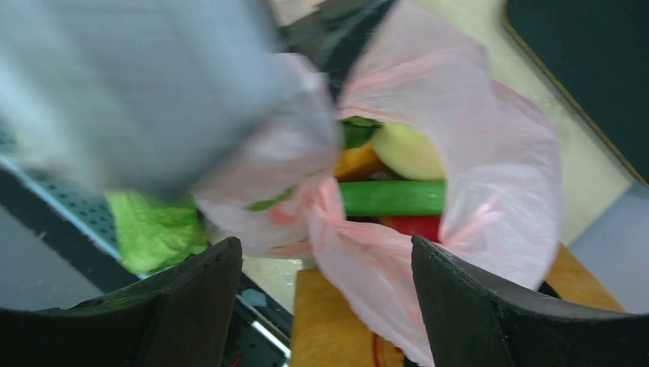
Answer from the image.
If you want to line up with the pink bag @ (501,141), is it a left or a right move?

Right.

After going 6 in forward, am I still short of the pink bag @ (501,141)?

No.

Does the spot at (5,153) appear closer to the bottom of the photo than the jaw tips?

No.

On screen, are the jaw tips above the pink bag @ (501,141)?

No.

